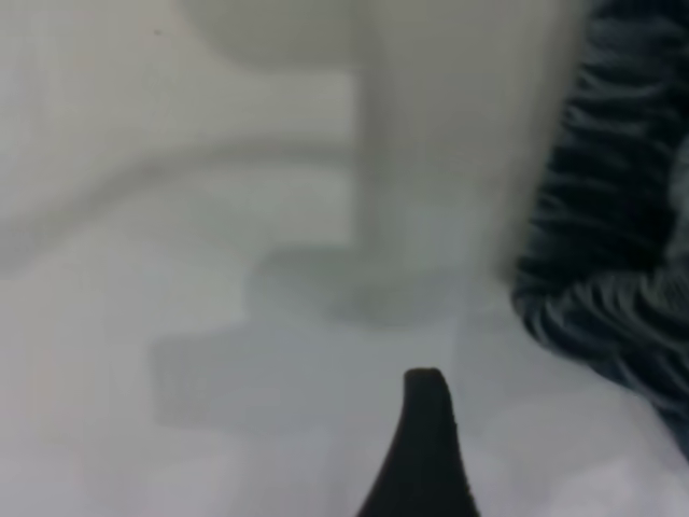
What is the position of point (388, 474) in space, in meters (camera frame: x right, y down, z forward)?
(0.005, 0.028, 0.089)

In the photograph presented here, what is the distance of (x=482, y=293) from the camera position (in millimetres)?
145

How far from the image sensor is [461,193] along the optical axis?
140 millimetres

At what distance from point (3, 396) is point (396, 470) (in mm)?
96

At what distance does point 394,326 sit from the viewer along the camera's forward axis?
0.15 meters

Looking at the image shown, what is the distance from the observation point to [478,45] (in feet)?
0.44

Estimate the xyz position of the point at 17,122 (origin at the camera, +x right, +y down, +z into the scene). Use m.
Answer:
(-0.068, -0.029, 0.135)

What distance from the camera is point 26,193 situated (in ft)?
0.45

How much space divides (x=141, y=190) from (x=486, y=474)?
0.325ft

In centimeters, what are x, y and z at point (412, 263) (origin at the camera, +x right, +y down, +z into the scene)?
(1.3, -0.1, 14.3)

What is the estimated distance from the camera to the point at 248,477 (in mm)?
150

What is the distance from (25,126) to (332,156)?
0.06 m

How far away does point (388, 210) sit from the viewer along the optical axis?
14.0cm

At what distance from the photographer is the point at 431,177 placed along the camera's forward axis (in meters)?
0.14

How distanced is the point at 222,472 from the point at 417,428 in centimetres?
6.5

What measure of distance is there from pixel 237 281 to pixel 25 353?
0.05 meters

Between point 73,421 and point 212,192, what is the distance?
6.0 cm

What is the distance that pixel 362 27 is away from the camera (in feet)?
0.44
